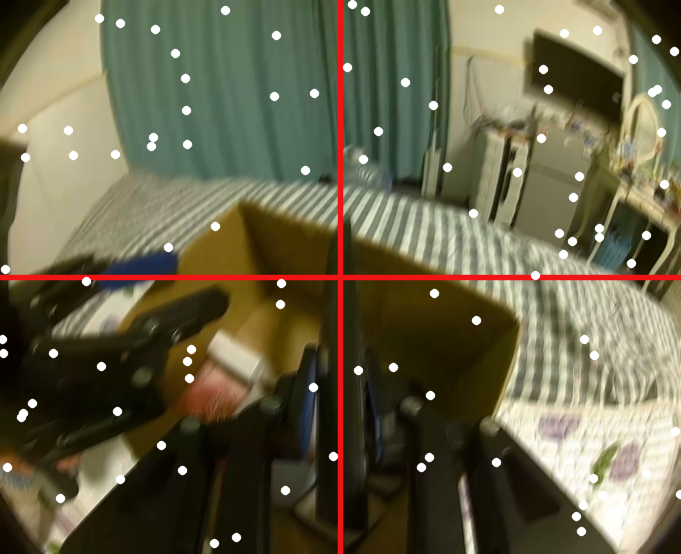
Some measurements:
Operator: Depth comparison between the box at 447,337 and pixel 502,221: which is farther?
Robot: Pixel 502,221.
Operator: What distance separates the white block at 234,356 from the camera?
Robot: 7.7 inches.
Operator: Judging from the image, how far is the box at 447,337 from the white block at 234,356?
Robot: 6.4 inches.
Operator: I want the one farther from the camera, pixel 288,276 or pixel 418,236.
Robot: Pixel 418,236.
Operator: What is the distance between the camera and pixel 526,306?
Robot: 9.0 inches.
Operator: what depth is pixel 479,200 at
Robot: 53.0 inches.
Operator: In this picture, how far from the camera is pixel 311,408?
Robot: 3.2 inches.
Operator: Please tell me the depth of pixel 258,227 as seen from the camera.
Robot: 8.0 inches.
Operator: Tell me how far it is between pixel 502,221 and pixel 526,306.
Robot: 57.1 inches.
